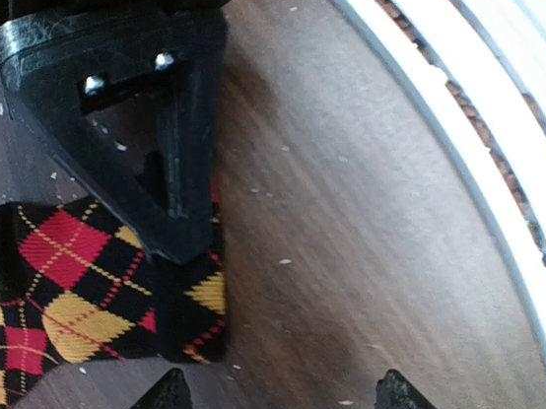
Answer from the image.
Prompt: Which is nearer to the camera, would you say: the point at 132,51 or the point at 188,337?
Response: point at 132,51

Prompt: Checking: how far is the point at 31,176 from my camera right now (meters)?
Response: 0.149

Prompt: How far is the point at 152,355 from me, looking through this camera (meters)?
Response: 0.129

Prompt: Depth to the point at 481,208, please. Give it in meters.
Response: 0.111

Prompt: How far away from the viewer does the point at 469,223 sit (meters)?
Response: 0.111

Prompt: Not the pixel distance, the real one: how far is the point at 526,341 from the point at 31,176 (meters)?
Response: 0.256

